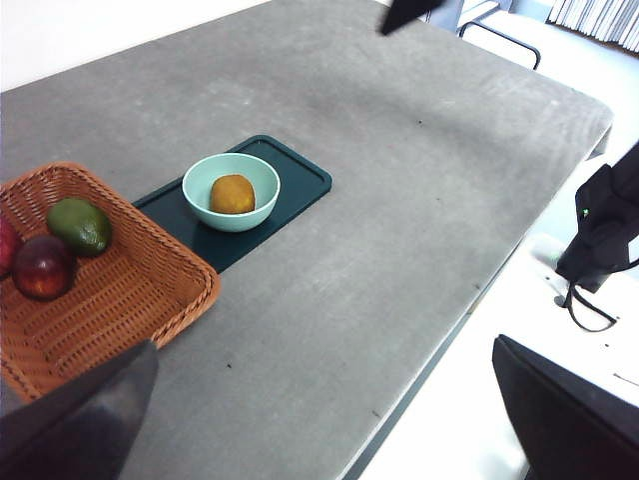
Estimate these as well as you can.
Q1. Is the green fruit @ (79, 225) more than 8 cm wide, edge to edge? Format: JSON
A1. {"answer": false}

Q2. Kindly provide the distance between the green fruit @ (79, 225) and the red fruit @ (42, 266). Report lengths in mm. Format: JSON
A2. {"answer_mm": 62}

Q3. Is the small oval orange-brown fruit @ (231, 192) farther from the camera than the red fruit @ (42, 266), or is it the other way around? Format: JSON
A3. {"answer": "small oval orange-brown fruit"}

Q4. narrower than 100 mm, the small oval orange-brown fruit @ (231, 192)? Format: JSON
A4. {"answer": true}

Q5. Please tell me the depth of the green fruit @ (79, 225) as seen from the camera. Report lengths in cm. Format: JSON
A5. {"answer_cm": 50.1}

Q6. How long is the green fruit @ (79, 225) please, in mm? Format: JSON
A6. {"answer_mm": 75}

